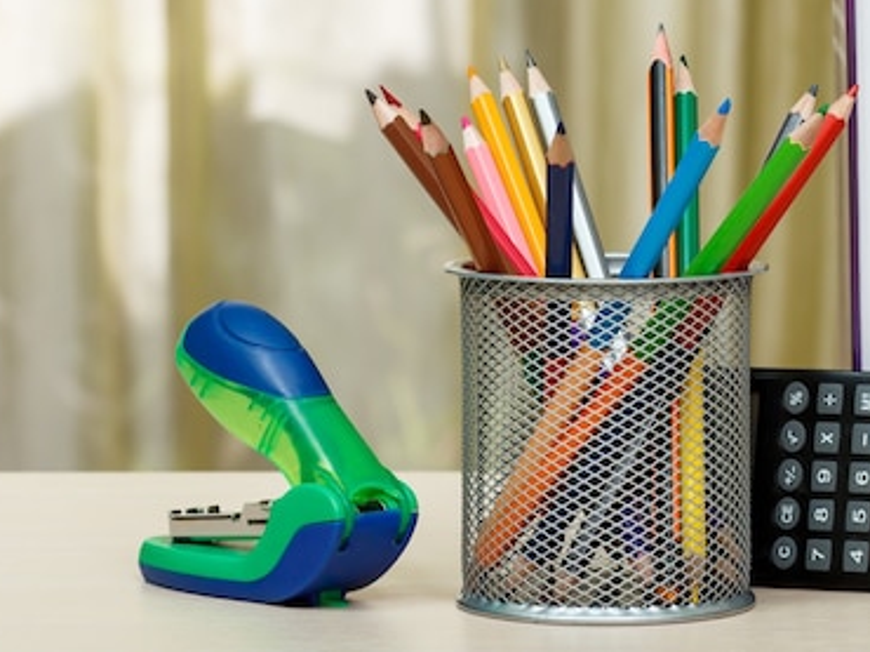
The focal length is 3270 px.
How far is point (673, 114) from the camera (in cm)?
99.5
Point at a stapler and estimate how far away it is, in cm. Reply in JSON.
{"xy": [306, 450], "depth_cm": 99.1}
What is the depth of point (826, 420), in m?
1.028
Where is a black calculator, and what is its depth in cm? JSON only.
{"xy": [864, 478], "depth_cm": 101.5}
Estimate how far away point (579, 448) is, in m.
0.957
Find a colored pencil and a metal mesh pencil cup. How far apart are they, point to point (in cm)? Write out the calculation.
Colored pencil: pixel (661, 135), depth ≈ 99.8 cm
Metal mesh pencil cup: pixel (607, 448), depth ≈ 95.6 cm
Difference in the image plane ≈ 9.4 cm
Depth difference = 99.8 - 95.6 = 4.2 cm
Total distance = sqrt(difference in the image plane^2 + depth difference^2) = sqrt(9.4^2 + 4.2^2) = 10.3 cm
